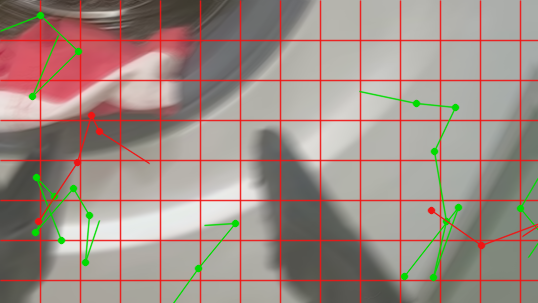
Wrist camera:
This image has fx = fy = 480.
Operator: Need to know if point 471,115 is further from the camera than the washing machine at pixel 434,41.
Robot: Yes
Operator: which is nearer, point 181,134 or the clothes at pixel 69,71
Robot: The clothes at pixel 69,71
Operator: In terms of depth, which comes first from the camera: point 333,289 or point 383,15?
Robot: Point 333,289
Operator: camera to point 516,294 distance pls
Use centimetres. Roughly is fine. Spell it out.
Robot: Fifty-two centimetres
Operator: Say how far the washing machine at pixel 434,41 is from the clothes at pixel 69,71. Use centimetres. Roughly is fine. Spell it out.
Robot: Twenty-one centimetres
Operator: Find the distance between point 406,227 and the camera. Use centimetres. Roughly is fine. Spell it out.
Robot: Forty centimetres
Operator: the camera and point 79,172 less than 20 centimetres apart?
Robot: No
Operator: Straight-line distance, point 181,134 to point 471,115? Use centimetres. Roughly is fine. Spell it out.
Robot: Nineteen centimetres
